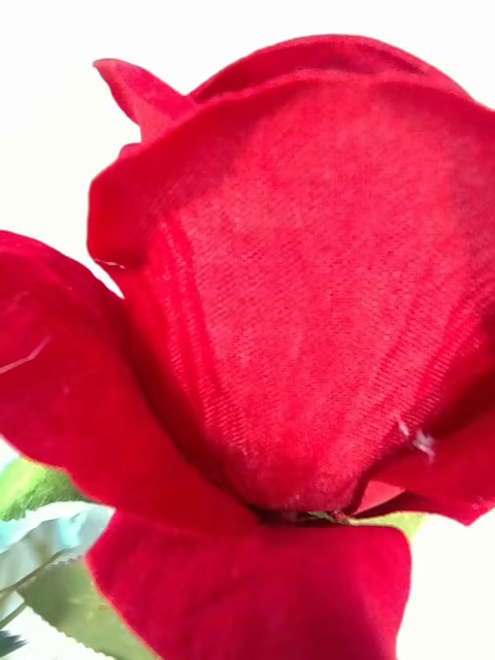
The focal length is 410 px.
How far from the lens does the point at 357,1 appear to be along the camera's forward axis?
0.129 metres

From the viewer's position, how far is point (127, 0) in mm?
142

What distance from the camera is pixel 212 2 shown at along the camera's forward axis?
0.136m
